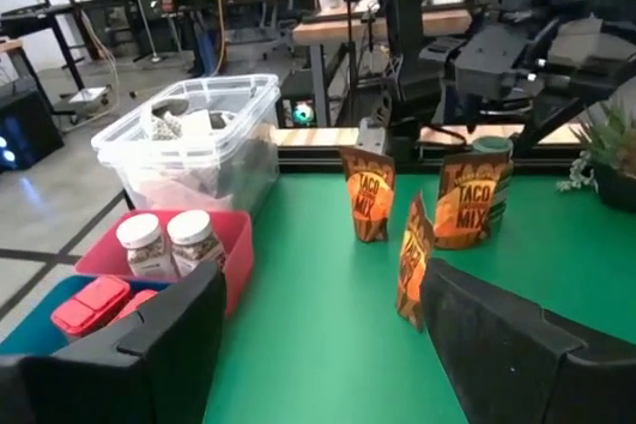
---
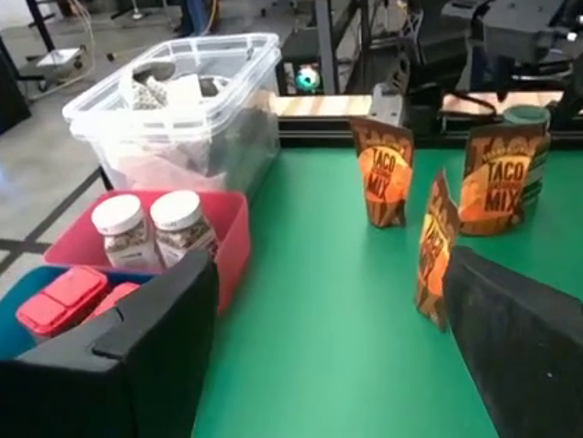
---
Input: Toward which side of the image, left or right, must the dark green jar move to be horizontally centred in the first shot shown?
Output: left
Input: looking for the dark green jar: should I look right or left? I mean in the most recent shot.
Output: right
